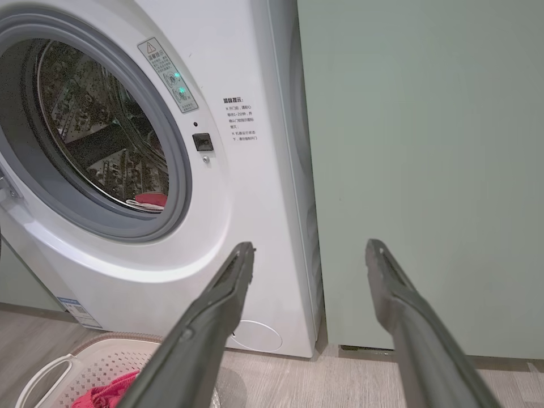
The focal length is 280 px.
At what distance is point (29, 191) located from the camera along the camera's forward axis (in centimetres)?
51.4

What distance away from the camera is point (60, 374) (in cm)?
53.4

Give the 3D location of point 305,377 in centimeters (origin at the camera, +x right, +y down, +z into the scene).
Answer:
(6.8, 35.6, 55.1)

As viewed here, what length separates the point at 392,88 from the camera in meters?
0.248

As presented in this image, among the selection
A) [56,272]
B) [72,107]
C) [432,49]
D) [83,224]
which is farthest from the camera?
[56,272]

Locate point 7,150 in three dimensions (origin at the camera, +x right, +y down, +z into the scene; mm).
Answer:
(-419, -85, 469)

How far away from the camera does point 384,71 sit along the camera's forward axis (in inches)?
9.55

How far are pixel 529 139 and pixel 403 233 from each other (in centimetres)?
16.7

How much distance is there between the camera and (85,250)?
1.846ft

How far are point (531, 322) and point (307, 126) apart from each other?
0.449 meters

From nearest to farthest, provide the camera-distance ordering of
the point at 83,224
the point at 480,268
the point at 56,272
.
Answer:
the point at 480,268, the point at 83,224, the point at 56,272

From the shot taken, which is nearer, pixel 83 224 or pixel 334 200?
pixel 334 200

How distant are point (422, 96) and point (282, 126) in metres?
0.145

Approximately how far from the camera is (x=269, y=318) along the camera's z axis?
50.3cm

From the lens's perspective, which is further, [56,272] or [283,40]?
[56,272]

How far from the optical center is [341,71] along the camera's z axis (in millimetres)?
253

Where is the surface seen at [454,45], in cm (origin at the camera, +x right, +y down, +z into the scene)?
(15.7, -13.8, 21.5)

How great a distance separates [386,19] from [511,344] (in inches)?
20.66

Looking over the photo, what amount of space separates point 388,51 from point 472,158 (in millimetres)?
141

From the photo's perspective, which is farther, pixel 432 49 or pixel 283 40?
pixel 283 40

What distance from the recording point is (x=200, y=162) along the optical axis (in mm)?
377

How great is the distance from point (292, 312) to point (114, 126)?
17.11 inches

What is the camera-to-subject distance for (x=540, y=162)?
244 mm
